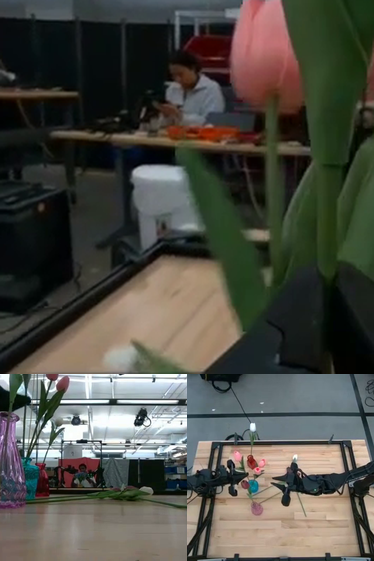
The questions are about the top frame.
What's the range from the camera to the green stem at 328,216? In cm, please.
9.6 cm.
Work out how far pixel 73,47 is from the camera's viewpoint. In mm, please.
5095 mm.
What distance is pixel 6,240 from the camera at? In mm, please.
2443 mm.
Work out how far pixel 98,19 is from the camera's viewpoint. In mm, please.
5203 mm.
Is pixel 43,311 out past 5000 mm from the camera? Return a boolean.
False
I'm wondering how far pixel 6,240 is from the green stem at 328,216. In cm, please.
252.0 cm.
